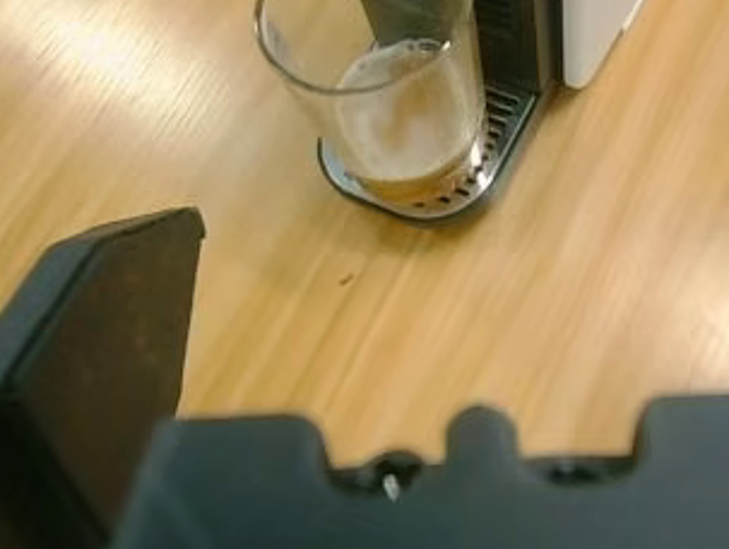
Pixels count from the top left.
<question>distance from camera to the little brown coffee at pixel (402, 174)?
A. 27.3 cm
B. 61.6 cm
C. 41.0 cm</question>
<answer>A</answer>
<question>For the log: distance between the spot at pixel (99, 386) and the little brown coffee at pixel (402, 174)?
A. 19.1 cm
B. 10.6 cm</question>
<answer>A</answer>
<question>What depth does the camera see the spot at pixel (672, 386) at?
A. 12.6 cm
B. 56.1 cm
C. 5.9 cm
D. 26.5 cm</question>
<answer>D</answer>
